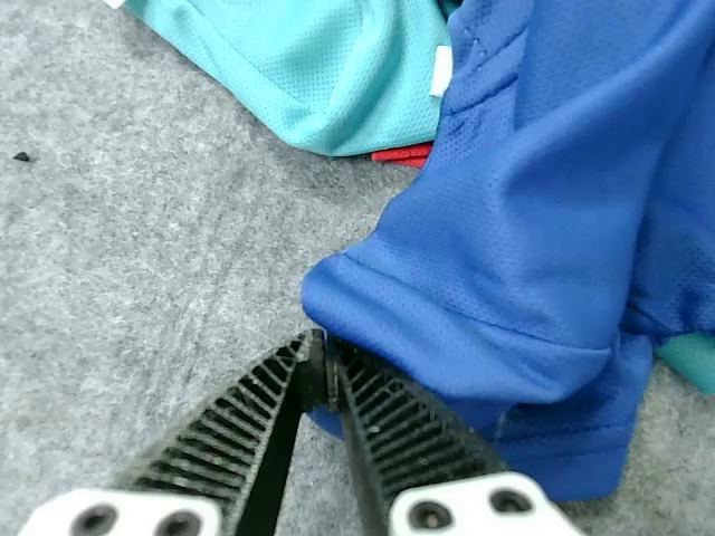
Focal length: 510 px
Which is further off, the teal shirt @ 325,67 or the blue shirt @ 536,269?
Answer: teal shirt
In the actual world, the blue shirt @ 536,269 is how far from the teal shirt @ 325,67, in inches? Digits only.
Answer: 3.5
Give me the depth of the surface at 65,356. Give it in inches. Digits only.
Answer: 6.0
